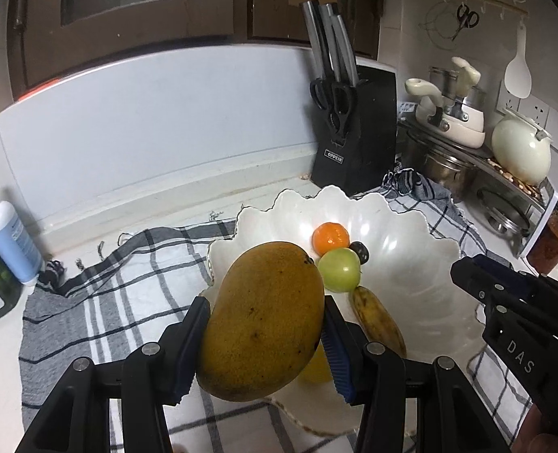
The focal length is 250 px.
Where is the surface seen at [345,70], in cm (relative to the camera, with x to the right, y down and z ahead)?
(9.6, -22.1, 29.4)

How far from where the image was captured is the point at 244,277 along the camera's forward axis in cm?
9.8

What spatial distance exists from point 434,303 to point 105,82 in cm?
48.8

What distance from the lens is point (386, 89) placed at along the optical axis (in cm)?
33.0

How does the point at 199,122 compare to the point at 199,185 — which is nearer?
the point at 199,122

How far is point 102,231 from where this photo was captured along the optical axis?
12.57 inches

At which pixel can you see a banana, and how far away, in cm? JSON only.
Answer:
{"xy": [379, 321], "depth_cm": 21.0}

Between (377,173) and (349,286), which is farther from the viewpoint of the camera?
(377,173)

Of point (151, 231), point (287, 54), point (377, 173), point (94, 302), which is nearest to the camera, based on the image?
point (94, 302)

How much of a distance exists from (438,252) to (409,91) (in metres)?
0.243

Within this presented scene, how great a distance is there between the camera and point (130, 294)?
0.250m

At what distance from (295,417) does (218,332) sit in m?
0.091

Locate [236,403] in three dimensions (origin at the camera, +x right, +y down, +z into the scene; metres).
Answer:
(-0.035, 0.153, 0.174)

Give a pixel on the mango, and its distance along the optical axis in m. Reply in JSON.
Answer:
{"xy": [264, 321], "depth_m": 0.084}

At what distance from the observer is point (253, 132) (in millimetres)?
397

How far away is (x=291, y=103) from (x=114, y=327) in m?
0.429

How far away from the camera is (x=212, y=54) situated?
283 mm

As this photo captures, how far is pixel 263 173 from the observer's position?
437 mm

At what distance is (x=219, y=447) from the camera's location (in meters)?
0.139
